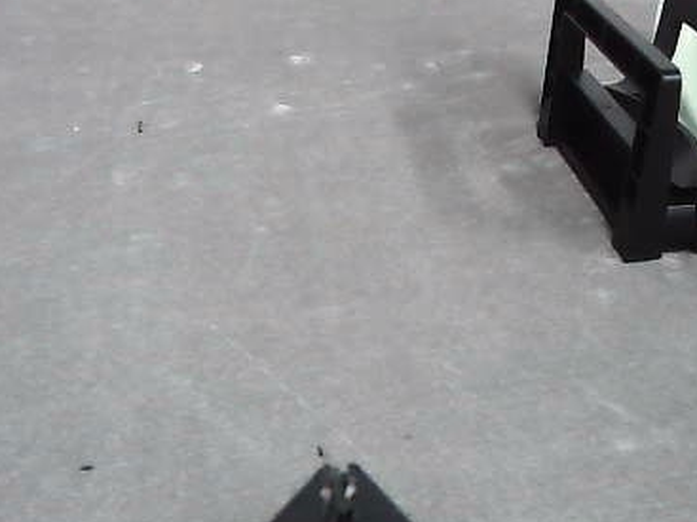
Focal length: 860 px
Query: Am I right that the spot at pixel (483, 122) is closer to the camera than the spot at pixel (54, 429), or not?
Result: no
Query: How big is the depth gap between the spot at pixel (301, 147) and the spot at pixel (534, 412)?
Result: 0.162 m
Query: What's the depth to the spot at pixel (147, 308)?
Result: 0.325 m
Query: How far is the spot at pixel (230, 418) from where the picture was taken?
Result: 0.275 m
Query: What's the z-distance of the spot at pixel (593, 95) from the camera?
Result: 0.387 m
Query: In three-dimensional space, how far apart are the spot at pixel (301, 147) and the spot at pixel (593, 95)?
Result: 0.141 m
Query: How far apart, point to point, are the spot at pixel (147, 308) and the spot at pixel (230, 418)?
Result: 0.071 m
